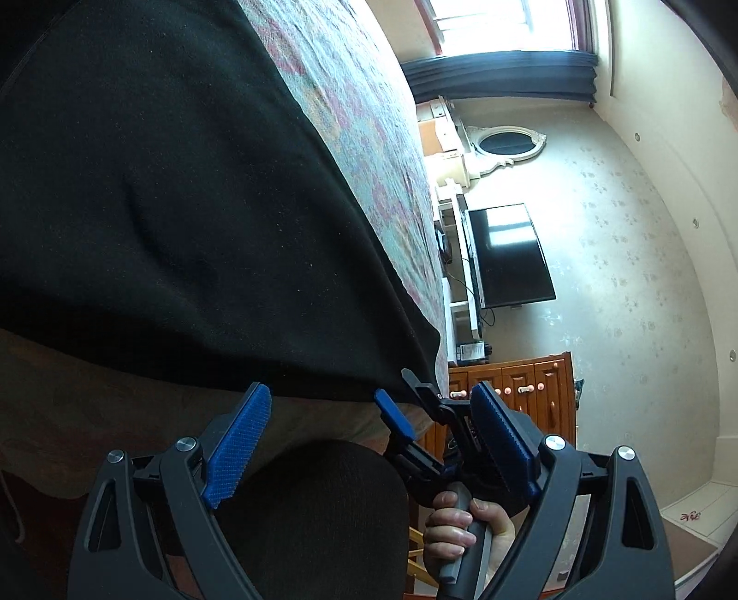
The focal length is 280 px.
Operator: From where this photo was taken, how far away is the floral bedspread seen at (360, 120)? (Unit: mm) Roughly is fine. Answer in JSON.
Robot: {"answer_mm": 360}
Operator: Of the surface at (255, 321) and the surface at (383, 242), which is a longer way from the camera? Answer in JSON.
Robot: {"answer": "surface at (383, 242)"}
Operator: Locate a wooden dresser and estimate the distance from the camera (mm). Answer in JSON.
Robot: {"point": [512, 393], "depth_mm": 1335}
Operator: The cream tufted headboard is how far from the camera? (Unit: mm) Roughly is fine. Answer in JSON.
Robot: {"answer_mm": null}
